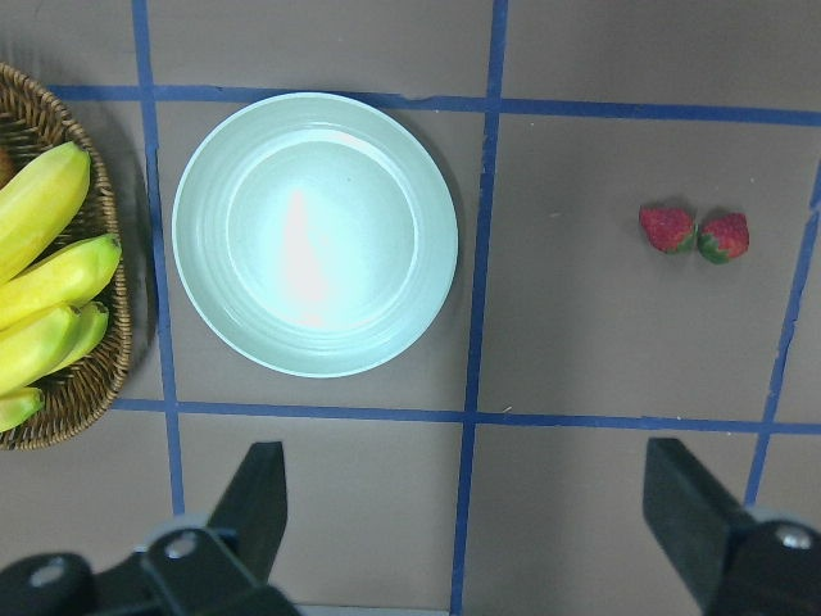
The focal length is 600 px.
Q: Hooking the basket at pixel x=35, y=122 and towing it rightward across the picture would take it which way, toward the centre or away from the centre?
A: toward the centre
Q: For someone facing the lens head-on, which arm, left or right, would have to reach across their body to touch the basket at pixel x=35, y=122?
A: left
